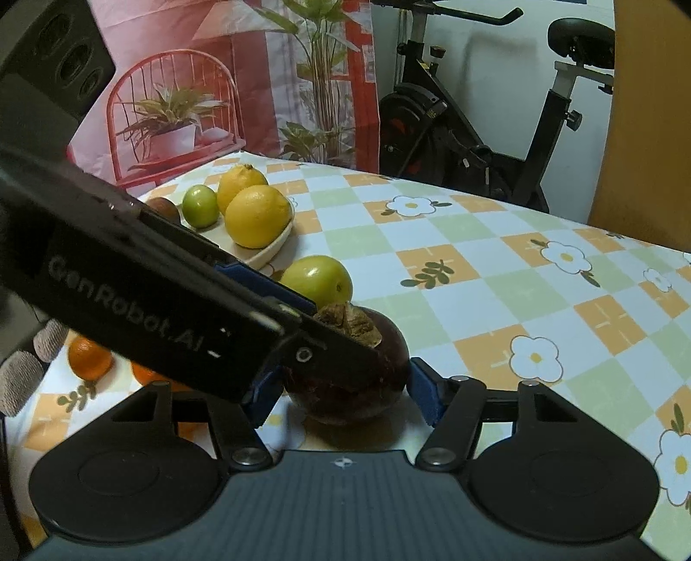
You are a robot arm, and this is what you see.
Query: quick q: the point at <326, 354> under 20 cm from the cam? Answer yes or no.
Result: yes
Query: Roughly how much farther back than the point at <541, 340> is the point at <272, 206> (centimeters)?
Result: about 7.6 cm
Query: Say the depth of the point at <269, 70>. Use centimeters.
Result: about 79.7 cm
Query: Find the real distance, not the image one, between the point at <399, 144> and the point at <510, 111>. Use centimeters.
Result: about 45.5 cm
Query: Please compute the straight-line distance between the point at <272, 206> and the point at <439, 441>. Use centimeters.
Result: about 23.5 cm
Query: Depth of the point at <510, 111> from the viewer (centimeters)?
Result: about 94.3 cm
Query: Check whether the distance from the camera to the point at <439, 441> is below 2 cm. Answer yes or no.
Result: no
